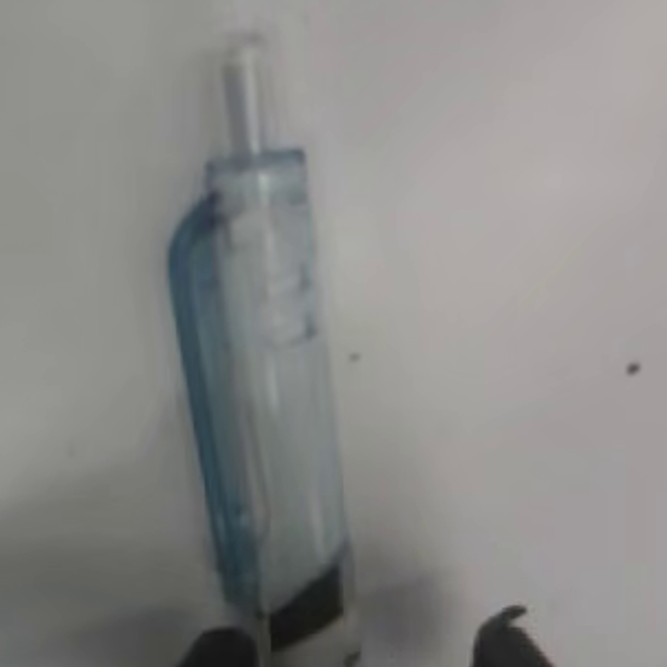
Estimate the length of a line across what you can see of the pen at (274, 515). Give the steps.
Physical span ≈ 1.5 cm
Endpoints: (212, 523), (345, 508)
Span in the image = √((345 − 212)² + (523 − 508)²) = 134 px
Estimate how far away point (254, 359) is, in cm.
11.1
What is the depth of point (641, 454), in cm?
12.8
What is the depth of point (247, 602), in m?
0.12
